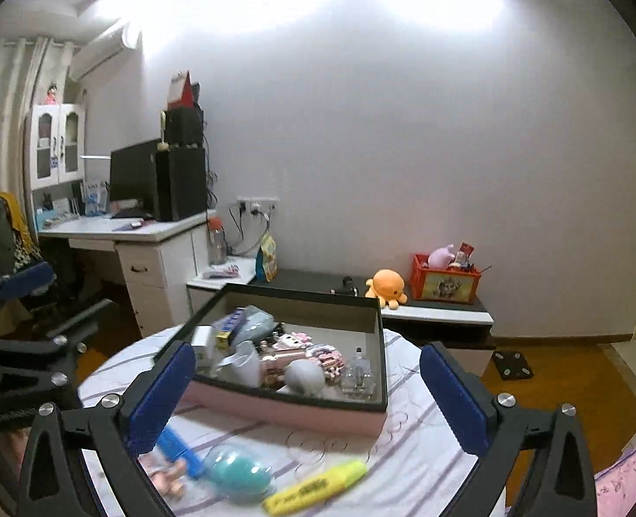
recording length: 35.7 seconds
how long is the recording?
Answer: the recording is 35.7 seconds long.
What's the difference between how far the white dome at (305,374) is and how far the yellow highlighter at (316,488) is from the camera in mm? Just the number.
Answer: 86
Please determine whether pixel (245,69) is closer to the camera than pixel (457,390). Return a boolean.
Answer: false
Is it the point at (239,477) or the box at (294,409) that's closer to the camera?
Answer: point at (239,477)
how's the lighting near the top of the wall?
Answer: very bright, blown out in spots
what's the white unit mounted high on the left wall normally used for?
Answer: it's an air conditioner, used to cool the room.
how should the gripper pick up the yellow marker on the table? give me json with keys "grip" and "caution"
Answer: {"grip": "close the fingers across the middle of the barrel", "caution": "squeeze gently and don't pull the cap off"}
